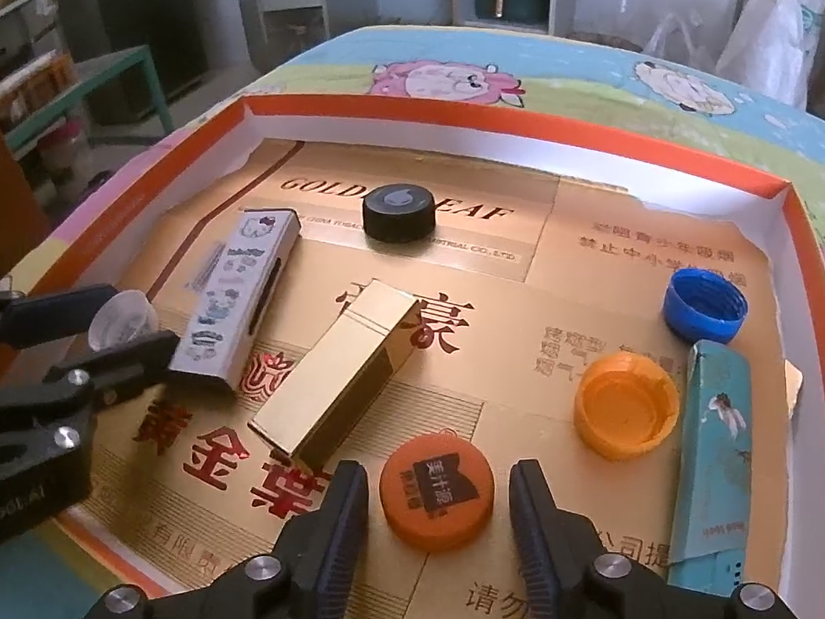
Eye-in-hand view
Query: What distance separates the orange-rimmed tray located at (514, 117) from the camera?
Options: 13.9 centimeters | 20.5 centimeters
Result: 20.5 centimeters
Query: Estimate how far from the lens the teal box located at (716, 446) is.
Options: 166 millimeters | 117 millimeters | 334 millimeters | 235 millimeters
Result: 117 millimeters
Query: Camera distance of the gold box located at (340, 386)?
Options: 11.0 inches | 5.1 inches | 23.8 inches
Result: 5.1 inches
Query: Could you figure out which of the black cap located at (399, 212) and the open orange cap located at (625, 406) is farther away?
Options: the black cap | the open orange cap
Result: the black cap
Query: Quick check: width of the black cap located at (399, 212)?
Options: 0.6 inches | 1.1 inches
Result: 1.1 inches
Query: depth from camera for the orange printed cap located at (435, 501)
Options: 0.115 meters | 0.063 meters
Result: 0.115 meters
